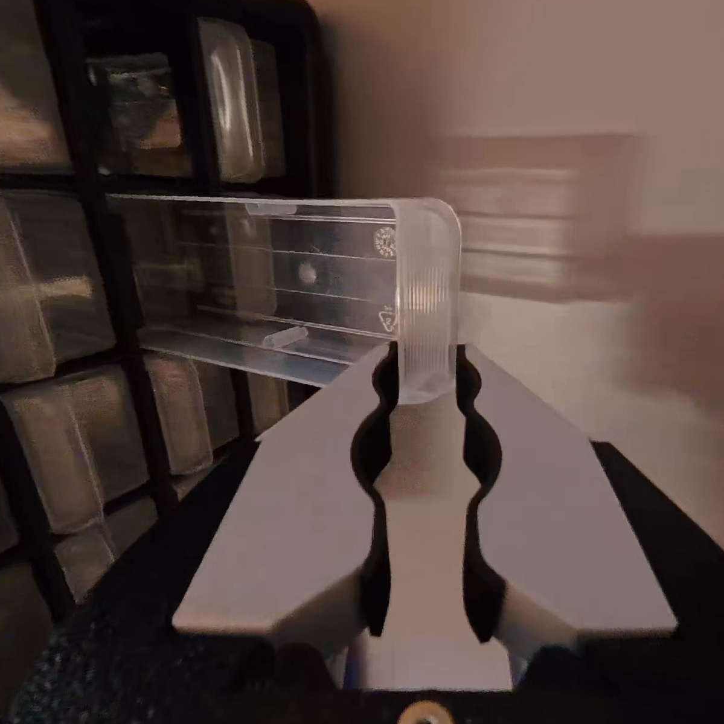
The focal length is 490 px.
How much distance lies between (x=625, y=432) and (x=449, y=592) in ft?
0.522

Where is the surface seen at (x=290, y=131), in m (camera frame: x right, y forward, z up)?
(-0.029, 0.235, 0.103)

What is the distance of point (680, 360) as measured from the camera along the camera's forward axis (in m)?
0.173

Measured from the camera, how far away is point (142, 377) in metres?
0.205

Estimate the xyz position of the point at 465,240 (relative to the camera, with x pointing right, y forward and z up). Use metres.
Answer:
(0.048, 0.218, 0.054)

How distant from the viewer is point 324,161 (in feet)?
0.813

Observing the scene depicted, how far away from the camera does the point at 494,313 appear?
0.218 m

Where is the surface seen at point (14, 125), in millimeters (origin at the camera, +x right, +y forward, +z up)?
(-98, 163, 67)

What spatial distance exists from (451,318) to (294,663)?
94 millimetres

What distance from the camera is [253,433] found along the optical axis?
0.254 metres

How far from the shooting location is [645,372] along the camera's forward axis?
0.600 feet

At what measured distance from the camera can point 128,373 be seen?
203 millimetres

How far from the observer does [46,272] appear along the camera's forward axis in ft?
0.576

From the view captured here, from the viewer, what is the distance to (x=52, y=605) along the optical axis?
0.194 metres
